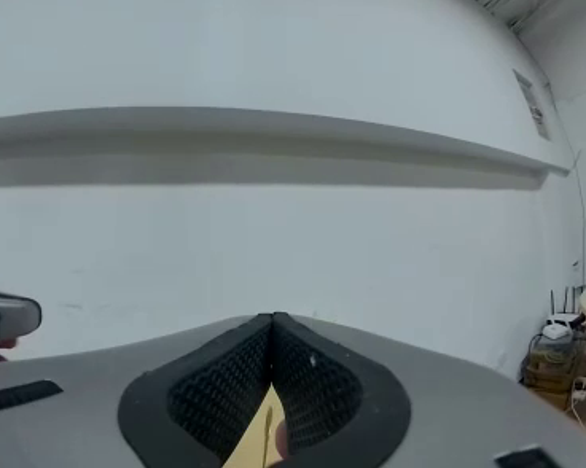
Question: Please estimate how far the surface at <140, 74> lies from the surface at <306, 303>.
(1) 49.6 cm
(2) 77.9 cm
(3) 31.6 cm
Answer: 2

Question: Do you think the surface at <59, 86> or the surface at <408, 300> is closer to the camera?
(1) the surface at <408, 300>
(2) the surface at <59, 86>
Answer: 2

Question: How far off is the surface at <405, 315> from whoever took this picture?
(1) 123.3 cm
(2) 87.0 cm
Answer: 2

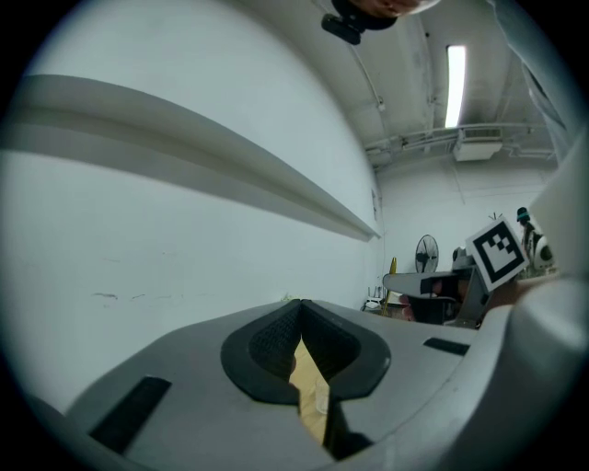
Question: Please estimate how far the surface at <219, 181> lies from the surface at <248, 292>.
(1) 45.0 cm
(2) 95.0 cm
Answer: 1

Question: Do you think the surface at <219, 181> or the surface at <248, 292> is closer to the camera?
(1) the surface at <219, 181>
(2) the surface at <248, 292>
Answer: 1

Question: How far off is the surface at <400, 215> from whoever took this picture?
(1) 511.9 cm
(2) 1937.2 cm
(3) 263.2 cm
(4) 995.8 cm
Answer: 3

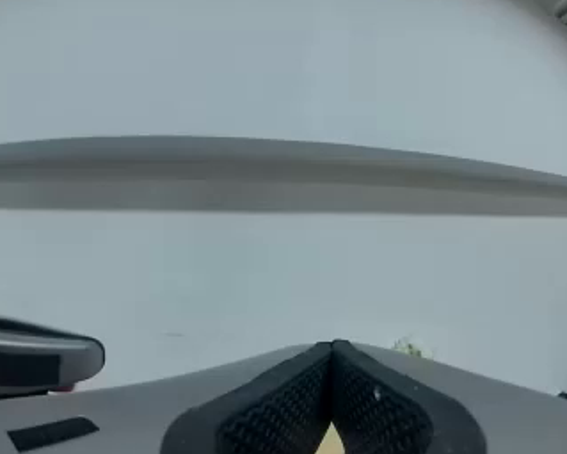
Question: Please estimate how far the surface at <253, 316> lies from the surface at <386, 221>.
(1) 78.9 cm
(2) 50.4 cm
Answer: 2

Question: How far off is the surface at <386, 221> from whoever took this picture?
(1) 207.1 cm
(2) 82.9 cm
(3) 52.5 cm
(4) 131.0 cm
Answer: 2

